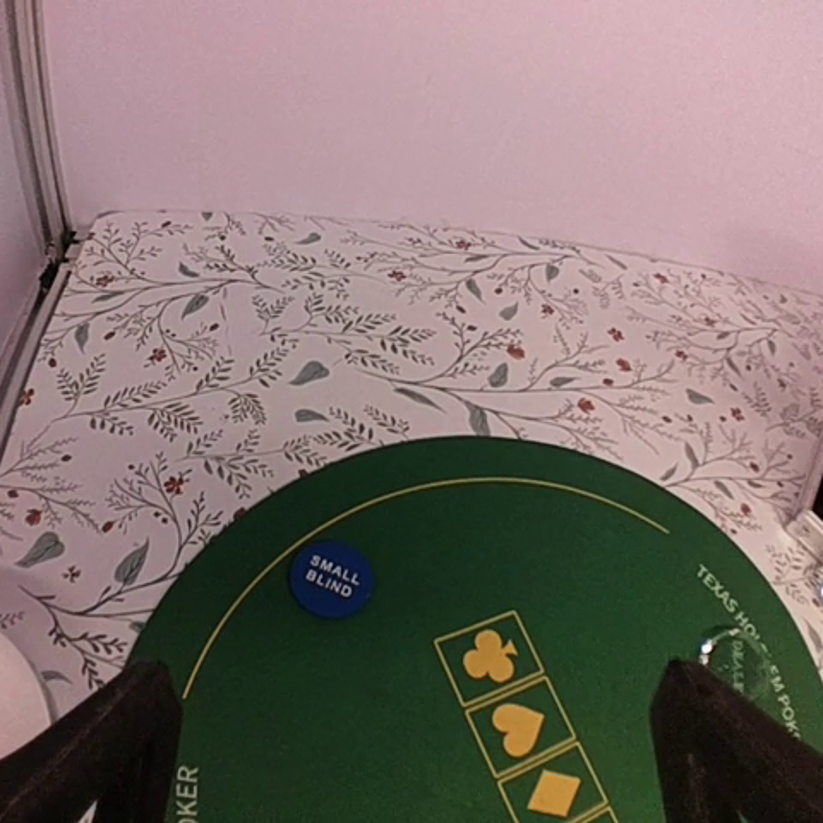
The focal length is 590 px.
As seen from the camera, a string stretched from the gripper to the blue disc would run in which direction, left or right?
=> left
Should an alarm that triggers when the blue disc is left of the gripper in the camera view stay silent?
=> no
